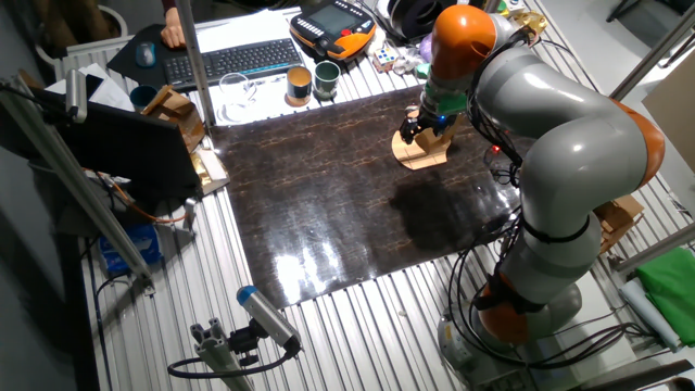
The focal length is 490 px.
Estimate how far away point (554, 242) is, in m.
0.80
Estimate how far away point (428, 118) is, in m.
1.21
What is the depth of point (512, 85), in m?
0.83
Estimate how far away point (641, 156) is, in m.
0.70
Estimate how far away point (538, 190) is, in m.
0.73
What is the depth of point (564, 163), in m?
0.70
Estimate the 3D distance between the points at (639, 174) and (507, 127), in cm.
22.5
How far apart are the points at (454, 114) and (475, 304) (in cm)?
50.0
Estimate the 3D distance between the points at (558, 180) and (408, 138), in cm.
63.0
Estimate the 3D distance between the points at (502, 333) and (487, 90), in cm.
46.4
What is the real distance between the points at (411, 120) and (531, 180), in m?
0.54
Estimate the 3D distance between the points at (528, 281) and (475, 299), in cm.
14.6
